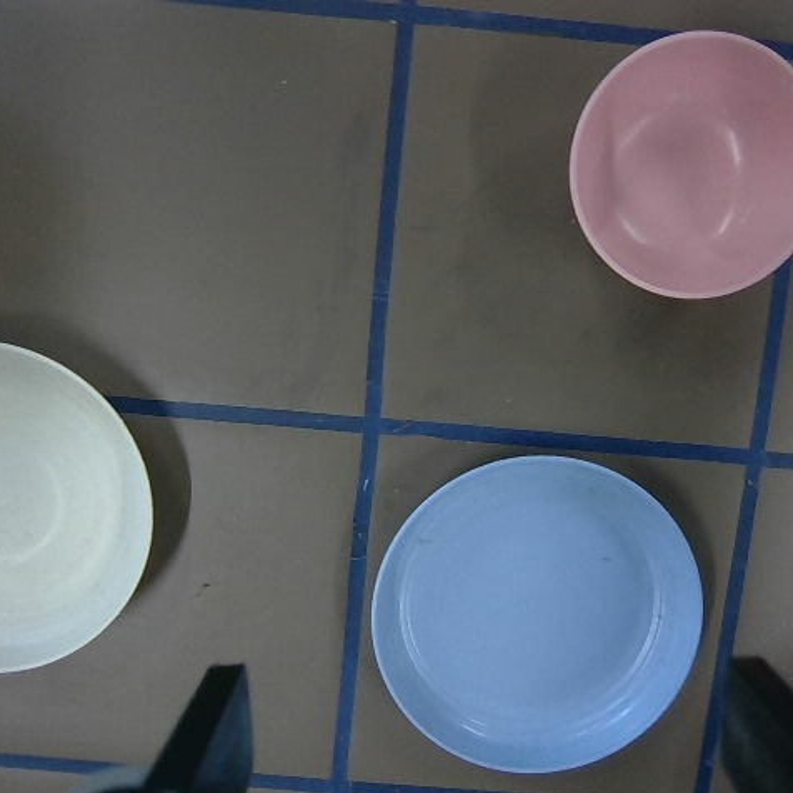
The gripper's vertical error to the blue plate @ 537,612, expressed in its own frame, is 10.7cm down.
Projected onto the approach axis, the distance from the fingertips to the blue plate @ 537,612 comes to 31.6cm.
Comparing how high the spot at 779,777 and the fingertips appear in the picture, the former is lower.
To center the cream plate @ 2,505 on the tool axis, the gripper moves 26.9cm left and 3.6cm down.
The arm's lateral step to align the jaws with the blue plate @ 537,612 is 5.7cm right.
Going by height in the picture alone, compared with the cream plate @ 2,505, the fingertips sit lower.
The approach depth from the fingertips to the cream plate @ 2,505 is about 30.2cm.
